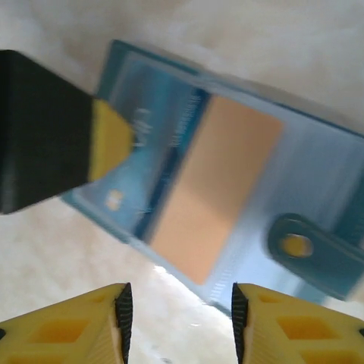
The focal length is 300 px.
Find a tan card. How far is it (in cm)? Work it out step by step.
Pixel: (214, 186)
Edges: (178, 269), (249, 107)
Apparent span = √((249 − 178)² + (269 − 107)²) = 177 px
Real span ≈ 8.7 cm
Depth = focal length × real span ÷ apparent span = 300 × 8.7 ÷ 177 = 14.7 cm
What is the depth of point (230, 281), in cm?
14.3
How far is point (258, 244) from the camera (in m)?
0.135
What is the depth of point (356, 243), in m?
0.123
